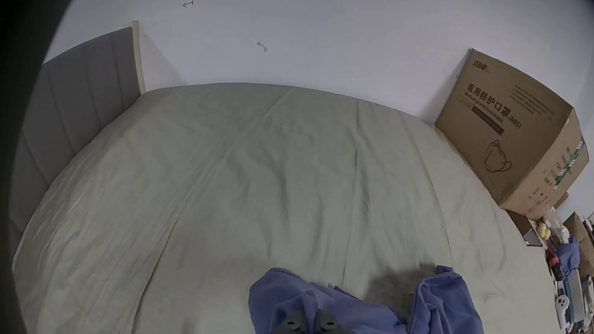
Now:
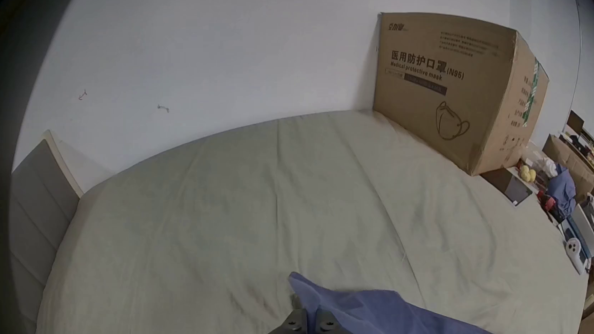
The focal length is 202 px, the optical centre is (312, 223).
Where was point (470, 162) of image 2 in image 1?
[502, 196]
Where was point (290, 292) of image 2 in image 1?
[361, 216]
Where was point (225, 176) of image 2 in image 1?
[309, 121]
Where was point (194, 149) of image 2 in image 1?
[277, 92]
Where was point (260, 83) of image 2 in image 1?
[355, 63]
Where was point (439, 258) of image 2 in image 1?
[466, 242]
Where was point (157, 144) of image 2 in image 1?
[244, 74]
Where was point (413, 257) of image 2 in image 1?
[449, 232]
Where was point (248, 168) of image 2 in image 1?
[331, 123]
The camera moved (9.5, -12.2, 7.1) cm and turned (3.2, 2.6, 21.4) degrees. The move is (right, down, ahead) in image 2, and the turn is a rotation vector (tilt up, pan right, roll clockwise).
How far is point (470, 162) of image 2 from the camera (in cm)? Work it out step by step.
In image 1: (502, 196)
Lens distortion: too large to triangulate
Depth by eye ≈ 49.1 cm
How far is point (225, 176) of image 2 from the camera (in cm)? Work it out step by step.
In image 1: (309, 121)
Lens distortion: too large to triangulate
Depth by eye ≈ 49.9 cm
